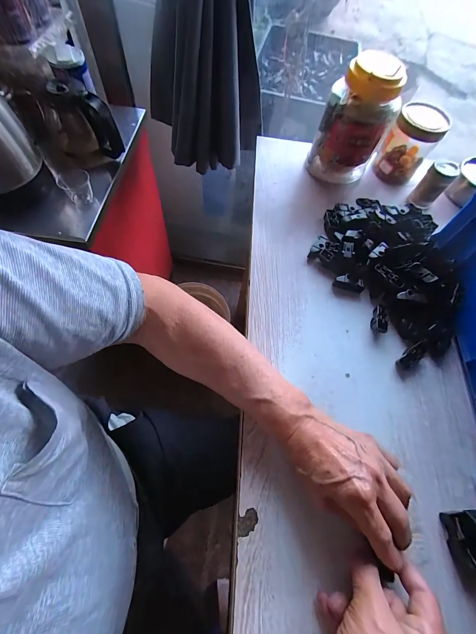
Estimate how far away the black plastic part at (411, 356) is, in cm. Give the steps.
Opposite edges: (425, 342), (400, 369)
Real size ≈ 5.1 cm
Apparent size = √((425 - 400)² + (369 - 342)²) = 37 px
Focal length ≈ 270 px
Depth = focal length · real size / apparent size = 270 · 5.1 / 37 = 37.2 cm
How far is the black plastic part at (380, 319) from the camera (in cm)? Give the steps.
Opposite edges: (380, 304), (378, 333)
Real size ≈ 4.2 cm
Apparent size = √((380 - 378)² + (333 - 304)²) = 29 px
Depth = focal length · real size / apparent size = 270 · 4.2 / 29 = 39.1 cm
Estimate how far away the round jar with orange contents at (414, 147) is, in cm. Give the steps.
Opposite edges: (437, 106), (382, 182)
Real size ≈ 17.6 cm
Apparent size = √((437 - 382)² + (182 - 106)²) = 94 px
Depth = focal length · real size / apparent size = 270 · 17.6 / 94 = 50.6 cm
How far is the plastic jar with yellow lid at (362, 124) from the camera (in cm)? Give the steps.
Opposite edges: (383, 51), (335, 184)
Real size ≈ 24.7 cm
Apparent size = √((383 - 335)² + (184 - 51)²) = 141 px
Depth = focal length · real size / apparent size = 270 · 24.7 / 141 = 47.3 cm
